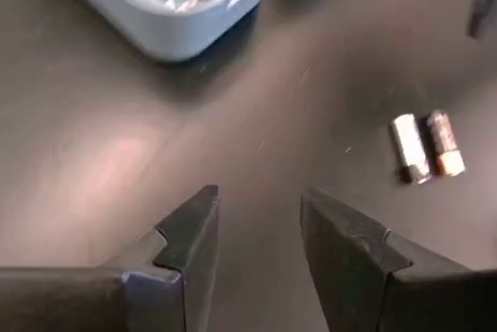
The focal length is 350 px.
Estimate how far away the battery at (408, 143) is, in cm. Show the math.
True size ≈ 5.3 cm
Edges: (401, 116), (420, 183)
Apparent size = √((420 − 401)² + (183 − 116)²) = 70 px
Distance from the camera = focal length × true size / apparent size = 350 × 5.3 / 70 = 26.5 cm
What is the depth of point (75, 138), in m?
0.228
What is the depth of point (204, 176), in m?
0.237
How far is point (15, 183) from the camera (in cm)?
21.5
